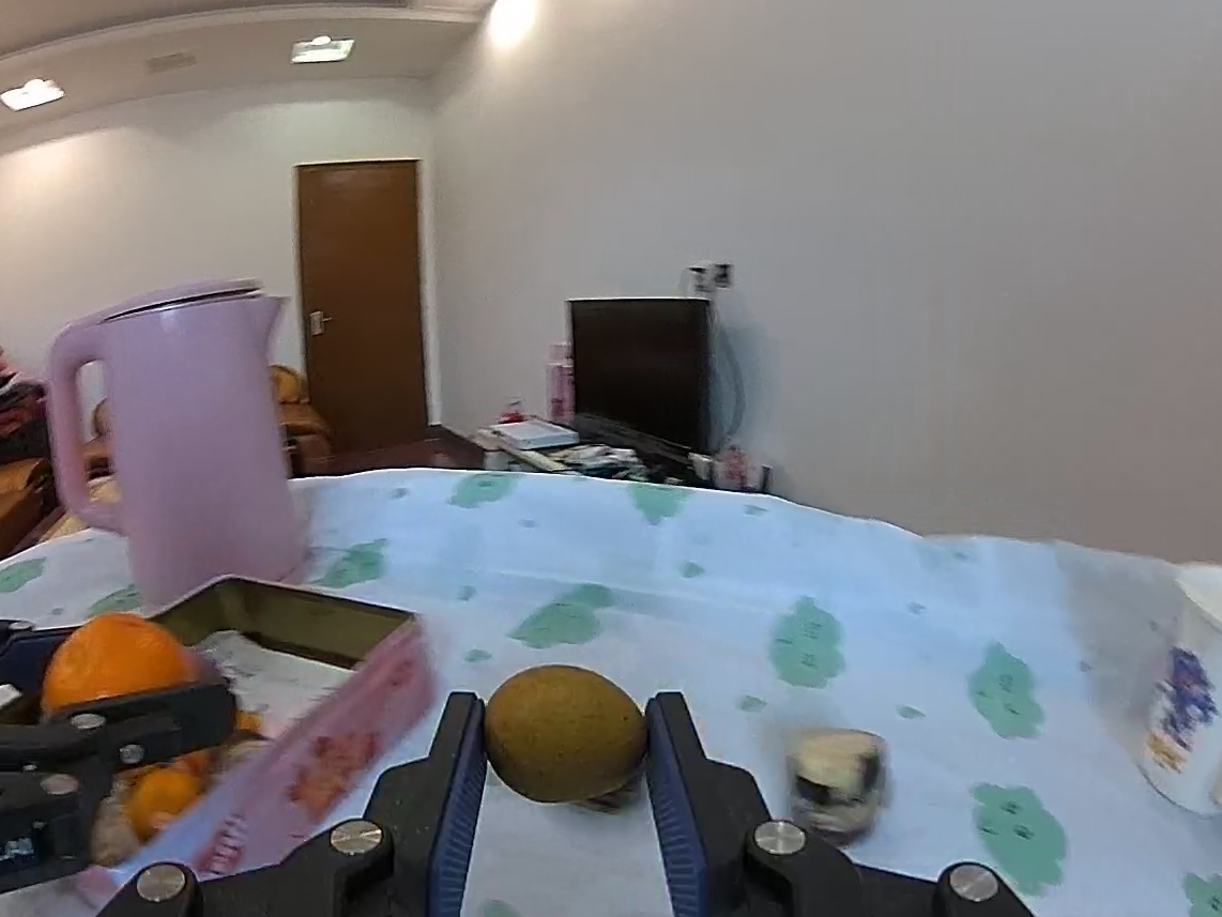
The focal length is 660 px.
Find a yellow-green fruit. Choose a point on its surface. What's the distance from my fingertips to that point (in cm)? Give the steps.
Where the fingertips would meet: at (566, 724), depth ≈ 12.9 cm
Yellow-green fruit: at (566, 734), depth ≈ 10.8 cm
Ahead = object depth - fingertip depth = 10.8 - 12.9 = -2.1 cm
Right of the fingertips ≈ 0.0 cm
Down from the fingertips ≈ -0.4 cm
Straight-line distance = sqrt(ahead^2 + right^2 + down^2) = sqrt((-2.1)^2 + 0.0^2 + (-0.4)^2) = 2.1 cm
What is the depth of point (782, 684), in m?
0.33
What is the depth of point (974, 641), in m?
0.32
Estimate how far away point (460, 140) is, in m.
3.40
